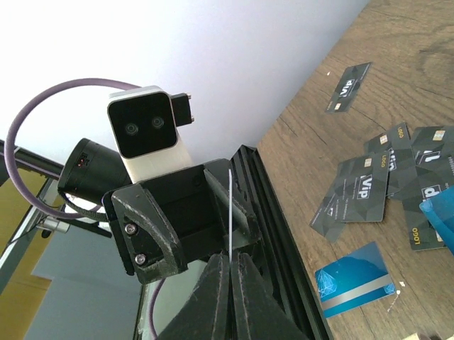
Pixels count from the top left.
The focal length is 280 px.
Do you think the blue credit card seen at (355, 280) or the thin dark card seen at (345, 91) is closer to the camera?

the blue credit card

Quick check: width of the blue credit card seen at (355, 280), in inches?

2.0in

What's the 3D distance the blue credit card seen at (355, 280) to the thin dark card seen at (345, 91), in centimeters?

28.8cm

